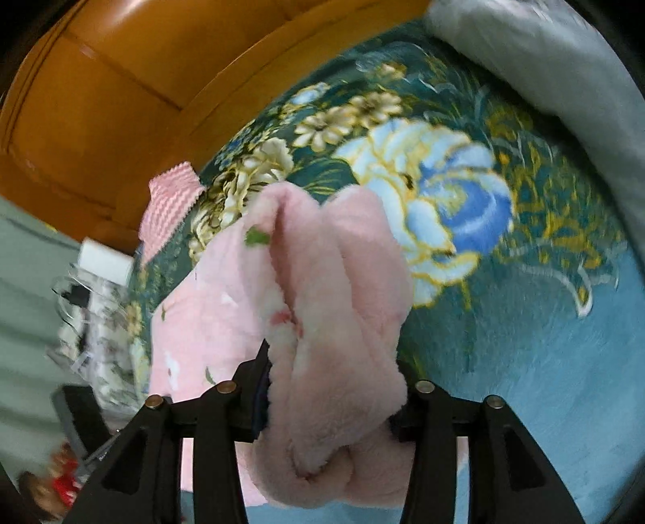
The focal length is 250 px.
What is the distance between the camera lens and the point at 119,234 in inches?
18.03

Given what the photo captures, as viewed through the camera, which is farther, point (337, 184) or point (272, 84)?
point (272, 84)

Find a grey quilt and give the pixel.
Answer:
(544, 69)

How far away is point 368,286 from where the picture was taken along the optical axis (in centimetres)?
10.6

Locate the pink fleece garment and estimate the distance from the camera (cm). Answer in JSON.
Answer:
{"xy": [335, 306], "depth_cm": 8.5}

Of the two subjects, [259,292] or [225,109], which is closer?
[259,292]

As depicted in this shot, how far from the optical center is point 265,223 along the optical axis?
0.110 m

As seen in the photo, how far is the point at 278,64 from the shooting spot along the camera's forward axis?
31.0 cm

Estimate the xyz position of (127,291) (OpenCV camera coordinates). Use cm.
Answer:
(-48.7, 4.7, 48.1)

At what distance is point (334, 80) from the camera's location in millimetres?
286

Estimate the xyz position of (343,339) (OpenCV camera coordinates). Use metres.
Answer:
(0.007, 0.021, 0.077)

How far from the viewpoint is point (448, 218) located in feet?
0.533

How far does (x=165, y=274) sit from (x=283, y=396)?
388 mm

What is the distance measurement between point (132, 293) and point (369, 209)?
1.850 feet

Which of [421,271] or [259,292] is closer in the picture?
[259,292]

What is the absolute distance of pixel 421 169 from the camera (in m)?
0.184

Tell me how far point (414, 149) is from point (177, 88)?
15.82 inches

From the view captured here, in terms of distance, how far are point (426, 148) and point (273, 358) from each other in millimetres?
207

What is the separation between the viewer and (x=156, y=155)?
0.370 metres
